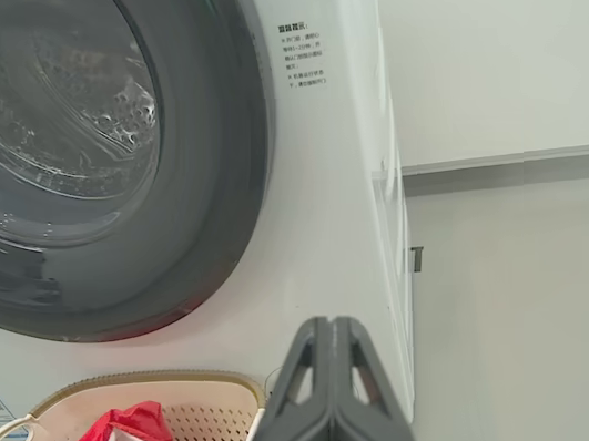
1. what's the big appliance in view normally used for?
It's a washing machine, used for washing clothes and other laundry.
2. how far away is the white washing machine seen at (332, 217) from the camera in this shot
Roughly 49.8 cm from the viewpoint.
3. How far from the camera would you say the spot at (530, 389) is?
I'd say 65.0 cm.
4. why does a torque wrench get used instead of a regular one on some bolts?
It lets you tighten the bolt to a set torque so it's neither too loose nor overtightened.
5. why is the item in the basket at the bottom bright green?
It isn't green, the item in the basket is mostly red with some white.
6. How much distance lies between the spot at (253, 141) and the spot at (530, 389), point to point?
I'd say 47.6 cm.
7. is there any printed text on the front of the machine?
Yes, near the door.
